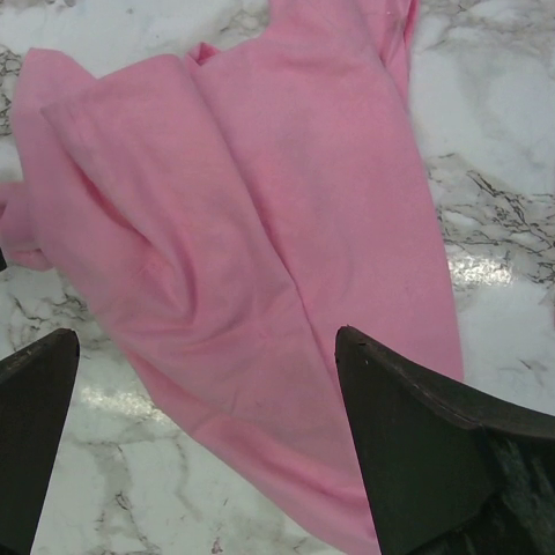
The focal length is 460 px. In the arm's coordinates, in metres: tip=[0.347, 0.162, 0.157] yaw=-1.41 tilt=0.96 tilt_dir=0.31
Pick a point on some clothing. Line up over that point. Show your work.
Clothing: pixel (231, 201)
Where the gripper would land: (253, 327)
Gap right in the picture ≈ -0.008 m
Gap up in the picture ≈ 0.066 m
Picture right, in the arm's axes = (cos(yaw), sin(yaw)) = (cos(-1.41), sin(-1.41)) = (0.160, -0.987)
Picture up, in the arm's axes = (-sin(yaw), cos(yaw)) = (0.987, 0.160)
Move = gap right * picture right + gap up * picture up = -0.008 * (0.160, -0.987) + 0.066 * (0.987, 0.160) = (0.064, 0.018) m
Target = tip + move = (0.347, 0.162) + (0.064, 0.018) = (0.411, 0.180) m
Length of the move = sqrt(0.064^2 + 0.018^2) = 0.066 m
Lined up to begin with (within 0.02 m)? 0.066 >= 0.02, so no
